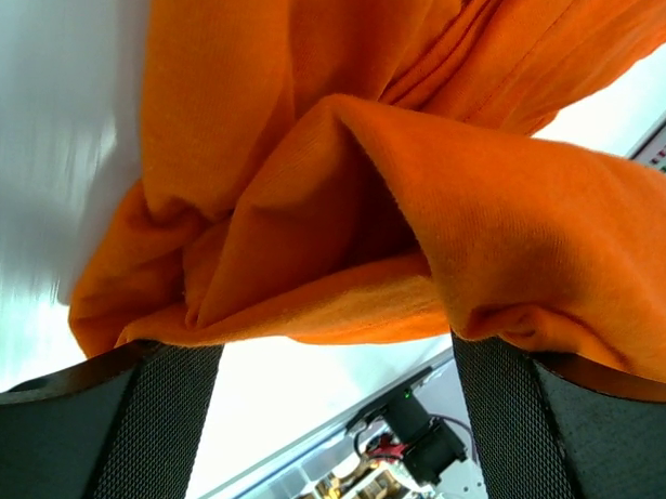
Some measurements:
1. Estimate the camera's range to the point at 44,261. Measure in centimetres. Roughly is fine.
9 cm
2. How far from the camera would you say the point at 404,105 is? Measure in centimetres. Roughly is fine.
11 cm
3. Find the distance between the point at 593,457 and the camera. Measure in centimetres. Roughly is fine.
6 cm
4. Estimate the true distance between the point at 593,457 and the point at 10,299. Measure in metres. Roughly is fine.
0.12 m
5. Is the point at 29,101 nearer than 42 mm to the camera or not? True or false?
false
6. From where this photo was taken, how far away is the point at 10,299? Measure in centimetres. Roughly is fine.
9 cm
